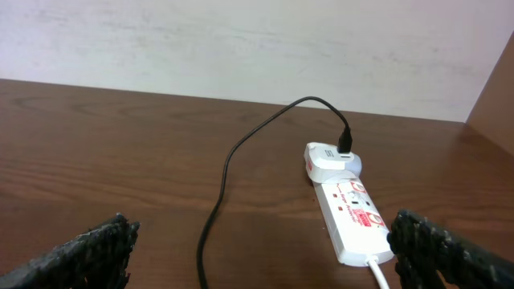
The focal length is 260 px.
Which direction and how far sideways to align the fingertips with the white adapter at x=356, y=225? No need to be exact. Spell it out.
right by eleven centimetres
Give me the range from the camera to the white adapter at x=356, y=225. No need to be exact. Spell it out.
twenty-nine centimetres
